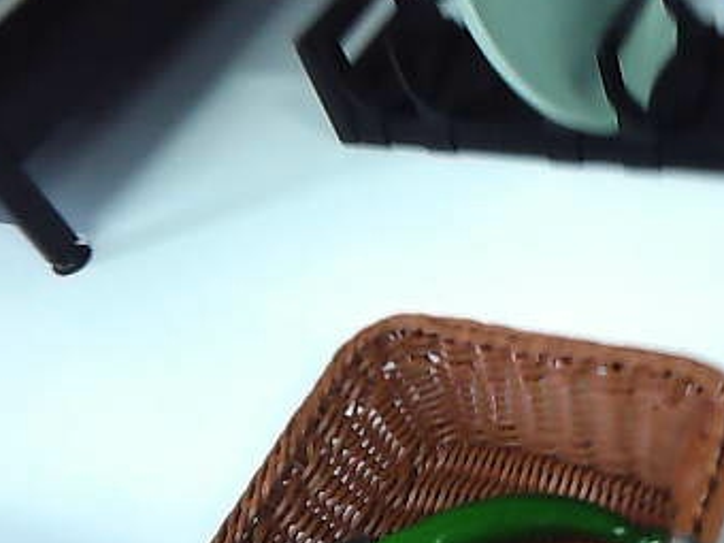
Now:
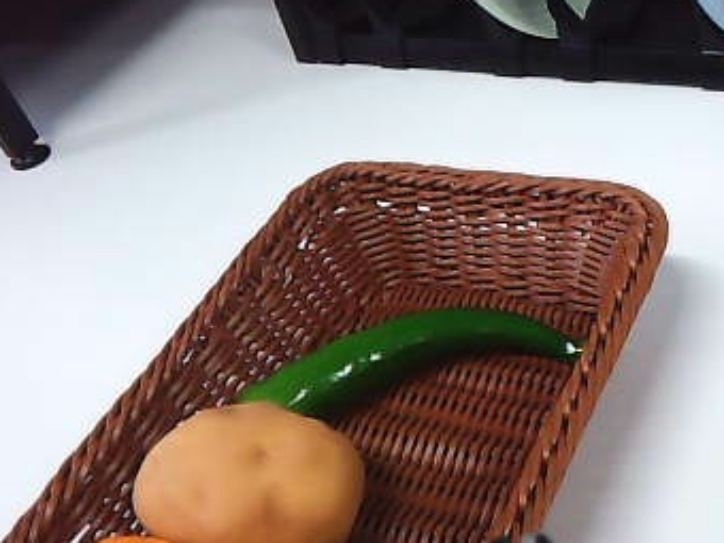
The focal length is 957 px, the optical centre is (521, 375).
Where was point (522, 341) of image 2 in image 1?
[589, 532]
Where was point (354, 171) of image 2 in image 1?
[404, 326]
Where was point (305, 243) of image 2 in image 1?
[353, 408]
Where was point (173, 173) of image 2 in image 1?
[215, 281]
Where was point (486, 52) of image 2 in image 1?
[540, 137]
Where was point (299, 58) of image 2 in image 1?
[342, 139]
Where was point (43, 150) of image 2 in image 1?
[84, 251]
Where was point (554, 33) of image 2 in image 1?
[614, 123]
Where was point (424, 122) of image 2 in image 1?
[476, 221]
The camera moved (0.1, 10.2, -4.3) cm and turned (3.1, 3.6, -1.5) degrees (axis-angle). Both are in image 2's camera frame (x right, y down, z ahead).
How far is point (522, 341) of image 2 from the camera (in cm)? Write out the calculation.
Match in image 1: (589, 532)
Lens distortion: small
Corrected for the turn = (589, 532) rotated by (-3.1, -3.6, 1.5) degrees = (524, 586)
Shift in y = 586 − 341 = 245 px
Pixels from centre = 586 − 375 = 211 px
Depth = (focal length × move down − pixels from centre × move ahead) ÷ shift = (957 × 10.2 − 211 × (-4.3)) ÷ 245 = (9761.4 − (-907.3)) ÷ 245 = 10668.7 ÷ 245 = 43.5 cm
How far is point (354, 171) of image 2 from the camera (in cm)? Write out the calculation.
Match in image 1: (404, 326)
Lens distortion: small
Corrected for the turn = (404, 326) rotated by (-3.1, -3.6, 1.5) degrees = (343, 374)
Shift in y = 374 − 171 = 203 px
Pixels from centre = 374 − 375 = -1 px
Depth = (focal length × move down − pixels from centre × move ahead) ÷ shift = (957 × 10.2 − (-1) × (-4.3)) ÷ 203 = (9761.4 − 4.3) ÷ 203 = 9757.1 ÷ 203 = 48.1 cm
